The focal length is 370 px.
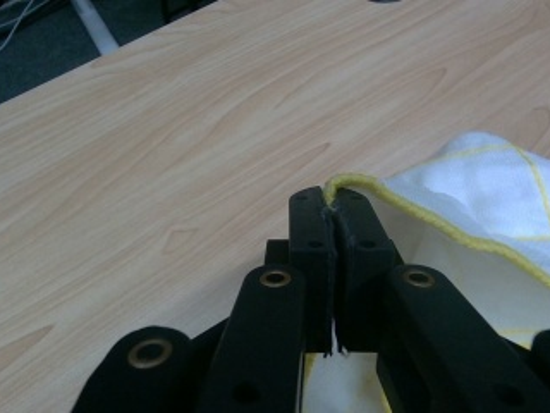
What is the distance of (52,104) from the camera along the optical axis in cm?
28.4

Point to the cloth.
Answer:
(528, 214)

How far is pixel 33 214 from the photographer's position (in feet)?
0.754

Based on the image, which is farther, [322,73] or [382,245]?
[322,73]

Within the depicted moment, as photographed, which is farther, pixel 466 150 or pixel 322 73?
pixel 322 73

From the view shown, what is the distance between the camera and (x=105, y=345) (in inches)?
7.08

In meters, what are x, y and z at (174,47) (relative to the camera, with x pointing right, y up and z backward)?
(-0.080, 0.126, -0.299)

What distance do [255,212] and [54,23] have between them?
1.795 metres

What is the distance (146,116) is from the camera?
0.261 m

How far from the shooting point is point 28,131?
0.271 m

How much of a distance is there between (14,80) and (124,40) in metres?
0.422

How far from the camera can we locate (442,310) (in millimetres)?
61

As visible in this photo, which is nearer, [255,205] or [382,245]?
[382,245]

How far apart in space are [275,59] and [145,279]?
0.178m

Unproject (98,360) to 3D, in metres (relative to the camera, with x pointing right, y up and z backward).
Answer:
(-0.082, -0.072, -0.176)

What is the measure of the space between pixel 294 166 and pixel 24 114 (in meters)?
0.211

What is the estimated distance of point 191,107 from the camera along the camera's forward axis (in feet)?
0.849

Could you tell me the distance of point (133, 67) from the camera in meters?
0.292
